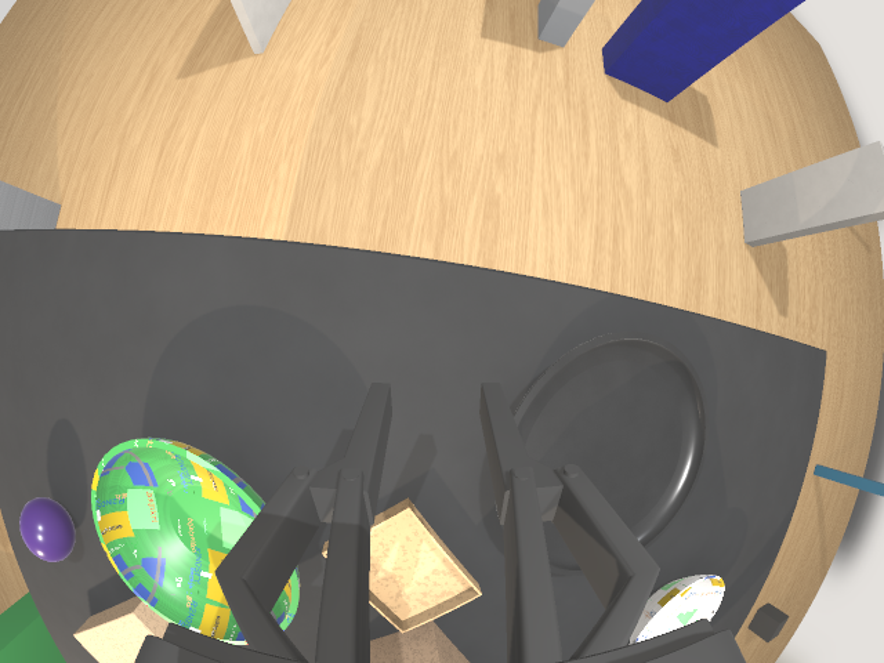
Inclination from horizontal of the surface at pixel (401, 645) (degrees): 90
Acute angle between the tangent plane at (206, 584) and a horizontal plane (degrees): 32
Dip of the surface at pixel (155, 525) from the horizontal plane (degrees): 30
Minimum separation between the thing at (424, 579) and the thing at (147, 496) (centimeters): 2
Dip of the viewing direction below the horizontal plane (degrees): 82
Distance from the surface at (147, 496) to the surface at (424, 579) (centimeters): 20
